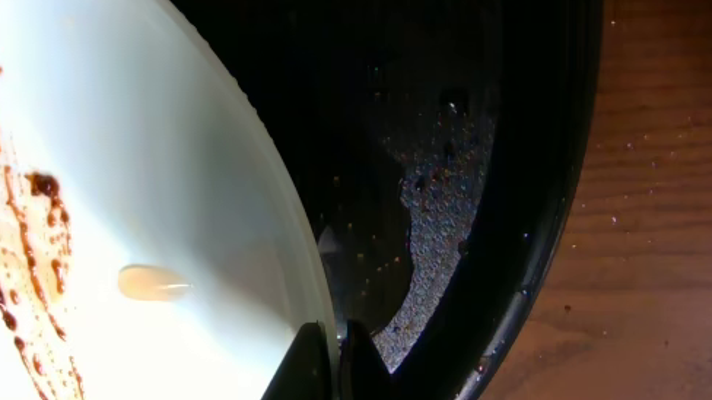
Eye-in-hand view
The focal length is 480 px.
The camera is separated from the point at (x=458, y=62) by 13.0 cm.
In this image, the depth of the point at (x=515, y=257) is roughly 13.3 cm.
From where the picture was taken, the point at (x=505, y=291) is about 13.5 cm away.
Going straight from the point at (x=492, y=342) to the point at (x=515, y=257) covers 2.5 cm.
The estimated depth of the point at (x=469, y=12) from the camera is 12.6 cm.
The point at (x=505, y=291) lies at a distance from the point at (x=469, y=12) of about 7.6 cm.
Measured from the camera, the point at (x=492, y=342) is 13.7 cm away.
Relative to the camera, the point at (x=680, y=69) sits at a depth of 14.0 cm.
